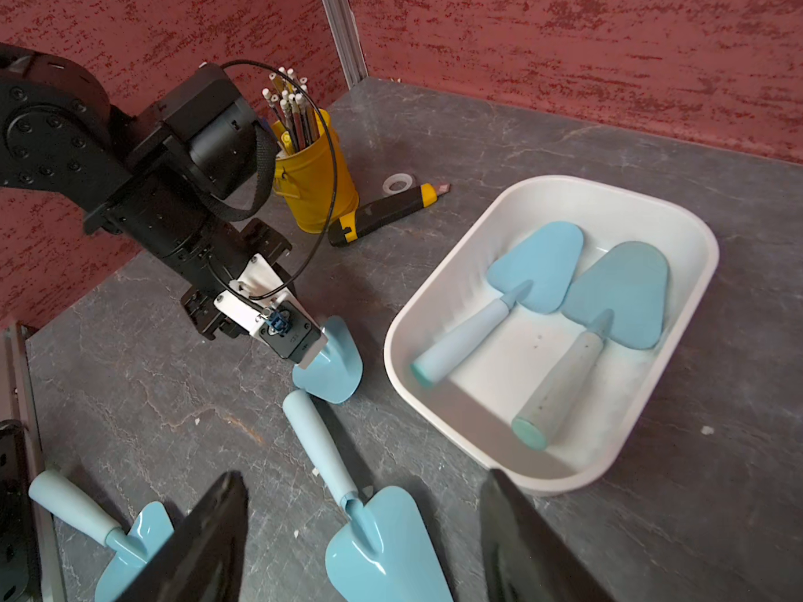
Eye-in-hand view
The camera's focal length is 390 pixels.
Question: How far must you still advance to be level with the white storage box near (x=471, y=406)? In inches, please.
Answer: 7.0 inches

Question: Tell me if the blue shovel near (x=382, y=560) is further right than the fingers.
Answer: yes

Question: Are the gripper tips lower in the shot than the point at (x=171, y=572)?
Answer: no

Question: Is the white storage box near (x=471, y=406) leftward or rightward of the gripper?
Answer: right

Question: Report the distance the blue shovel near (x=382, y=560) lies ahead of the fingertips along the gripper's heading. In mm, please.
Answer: 88 millimeters

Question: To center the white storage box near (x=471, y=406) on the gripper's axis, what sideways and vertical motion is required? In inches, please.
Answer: right by 3.6 inches / down by 5.8 inches

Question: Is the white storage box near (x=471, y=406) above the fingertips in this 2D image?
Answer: yes

